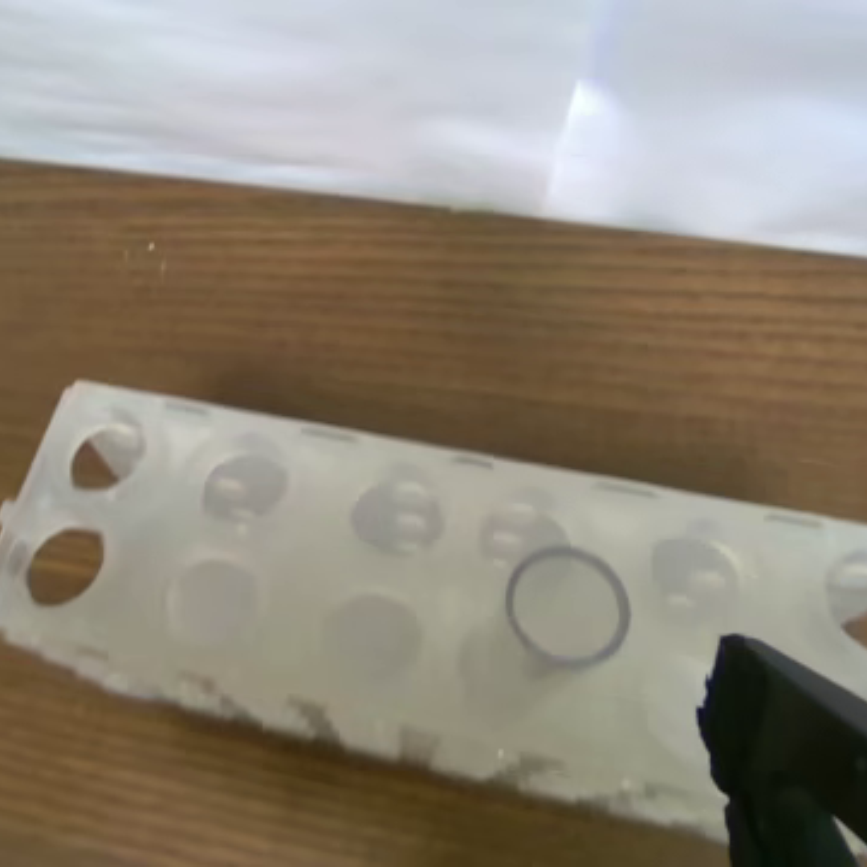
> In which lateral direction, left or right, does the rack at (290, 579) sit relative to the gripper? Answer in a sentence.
In this image, the rack at (290, 579) sits on the gripper's left.
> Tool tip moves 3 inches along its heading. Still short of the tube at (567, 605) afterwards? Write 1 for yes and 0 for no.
0
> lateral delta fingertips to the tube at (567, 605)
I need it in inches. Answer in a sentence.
With respect to the gripper tips, the lateral displacement of the tube at (567, 605) is 1.6 inches to the right.
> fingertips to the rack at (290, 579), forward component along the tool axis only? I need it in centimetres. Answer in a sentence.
In the pointing direction, the distance still to close between the jaws and the rack at (290, 579) is 4.7 centimetres.
